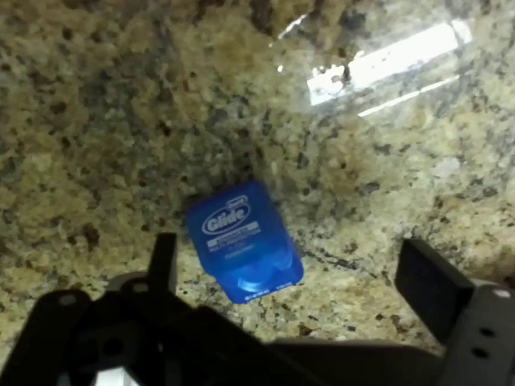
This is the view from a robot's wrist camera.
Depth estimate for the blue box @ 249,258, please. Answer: ~18.0 centimetres.
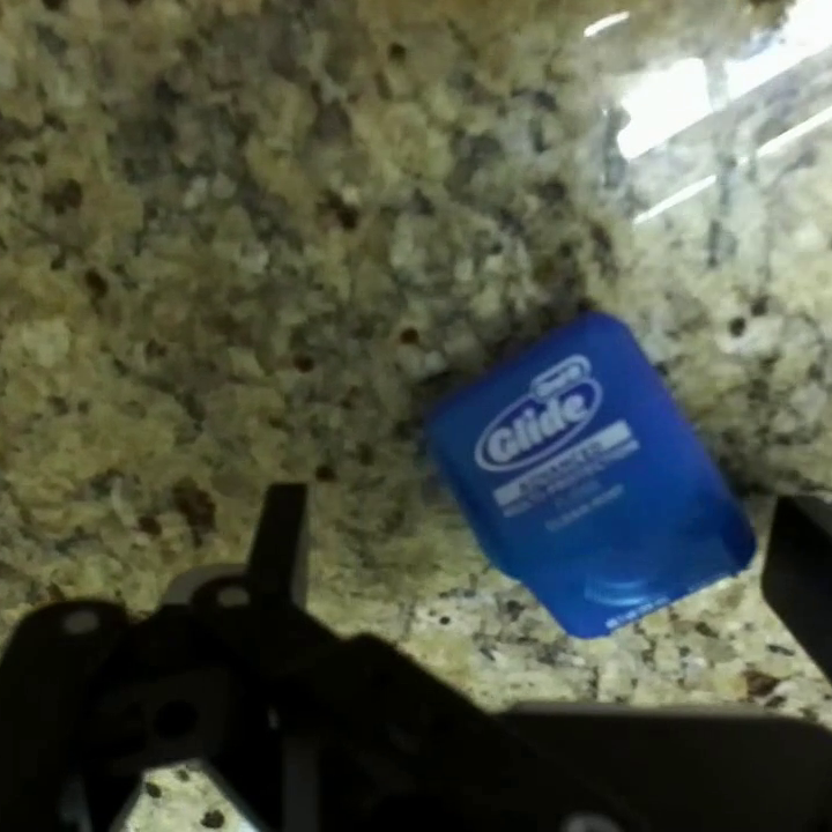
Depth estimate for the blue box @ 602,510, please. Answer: ~13.9 centimetres.
